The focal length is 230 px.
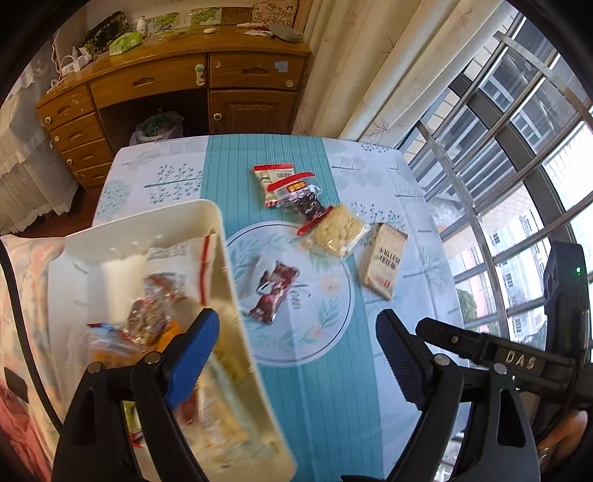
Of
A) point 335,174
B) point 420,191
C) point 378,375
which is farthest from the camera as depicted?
point 420,191

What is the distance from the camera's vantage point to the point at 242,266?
30.3cm

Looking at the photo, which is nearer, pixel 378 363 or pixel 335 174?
pixel 378 363

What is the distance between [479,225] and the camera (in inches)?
14.79

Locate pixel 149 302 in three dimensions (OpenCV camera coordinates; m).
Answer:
(-0.161, 0.056, 0.211)

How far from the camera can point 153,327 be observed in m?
0.202

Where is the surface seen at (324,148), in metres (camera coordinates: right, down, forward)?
(0.060, -0.208, 0.428)

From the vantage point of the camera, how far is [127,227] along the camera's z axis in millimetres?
216

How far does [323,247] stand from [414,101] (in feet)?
1.097

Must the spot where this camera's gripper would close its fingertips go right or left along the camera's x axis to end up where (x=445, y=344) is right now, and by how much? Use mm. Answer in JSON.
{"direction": "right", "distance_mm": 108}

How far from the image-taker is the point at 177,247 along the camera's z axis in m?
0.246

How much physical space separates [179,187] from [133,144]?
36.07 inches

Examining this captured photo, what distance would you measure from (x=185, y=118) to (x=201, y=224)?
3.729 ft

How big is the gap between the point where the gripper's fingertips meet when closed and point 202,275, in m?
0.148

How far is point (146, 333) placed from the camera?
193 millimetres

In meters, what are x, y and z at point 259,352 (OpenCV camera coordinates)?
(-0.045, 0.126, 0.265)

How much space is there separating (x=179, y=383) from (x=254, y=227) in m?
0.275

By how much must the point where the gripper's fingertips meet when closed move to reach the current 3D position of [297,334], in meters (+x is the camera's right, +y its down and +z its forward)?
(0.003, 0.072, 0.153)

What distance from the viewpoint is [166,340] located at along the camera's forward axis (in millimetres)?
199

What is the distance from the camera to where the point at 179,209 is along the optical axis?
228 millimetres

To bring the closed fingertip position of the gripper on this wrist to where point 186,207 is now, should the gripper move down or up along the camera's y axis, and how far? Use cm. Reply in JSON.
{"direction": "up", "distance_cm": 8.3}

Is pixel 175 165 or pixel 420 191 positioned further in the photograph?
pixel 420 191

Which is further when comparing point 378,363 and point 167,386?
point 378,363

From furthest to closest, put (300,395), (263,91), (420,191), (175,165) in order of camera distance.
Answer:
(263,91) → (420,191) → (175,165) → (300,395)

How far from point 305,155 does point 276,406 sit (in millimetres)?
417

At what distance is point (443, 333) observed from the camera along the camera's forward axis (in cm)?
13.1

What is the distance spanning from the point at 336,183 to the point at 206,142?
0.258m
